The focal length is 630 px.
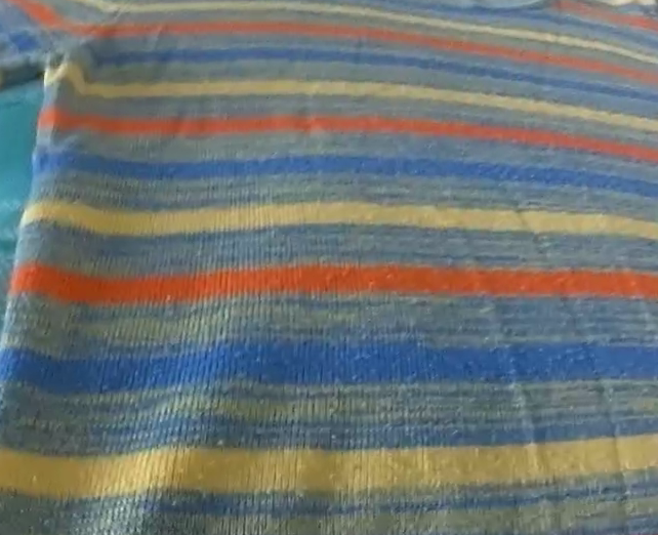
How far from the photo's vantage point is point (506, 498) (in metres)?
0.132

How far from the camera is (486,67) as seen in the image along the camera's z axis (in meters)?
0.277

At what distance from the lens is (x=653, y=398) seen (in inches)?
6.11

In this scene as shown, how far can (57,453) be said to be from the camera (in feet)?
0.410

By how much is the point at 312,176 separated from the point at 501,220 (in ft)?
0.202

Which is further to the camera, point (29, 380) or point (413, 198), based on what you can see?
point (413, 198)

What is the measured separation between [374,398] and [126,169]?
111 millimetres

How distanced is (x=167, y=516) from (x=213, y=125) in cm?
14.5

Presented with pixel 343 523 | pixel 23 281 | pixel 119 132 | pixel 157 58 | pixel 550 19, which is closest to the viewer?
pixel 343 523

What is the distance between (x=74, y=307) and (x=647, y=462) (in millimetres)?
153

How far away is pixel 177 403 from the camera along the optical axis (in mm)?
138

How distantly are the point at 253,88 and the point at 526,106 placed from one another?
0.373 feet

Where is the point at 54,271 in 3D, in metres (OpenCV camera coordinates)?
(-0.073, 0.000, 0.159)

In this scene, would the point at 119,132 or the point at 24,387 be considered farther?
the point at 119,132

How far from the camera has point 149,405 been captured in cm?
13.7

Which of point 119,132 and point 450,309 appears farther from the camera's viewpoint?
point 119,132

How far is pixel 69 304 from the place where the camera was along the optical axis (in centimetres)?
15.3

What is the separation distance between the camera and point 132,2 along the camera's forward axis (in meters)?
0.298

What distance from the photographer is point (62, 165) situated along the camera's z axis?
191mm

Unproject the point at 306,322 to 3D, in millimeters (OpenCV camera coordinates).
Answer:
(-6, 14, 159)

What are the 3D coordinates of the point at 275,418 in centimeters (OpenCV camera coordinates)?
(-1.2, 3.4, 13.9)

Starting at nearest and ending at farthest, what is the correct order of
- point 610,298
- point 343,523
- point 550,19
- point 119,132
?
point 343,523, point 610,298, point 119,132, point 550,19

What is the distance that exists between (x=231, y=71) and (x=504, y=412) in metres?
0.173
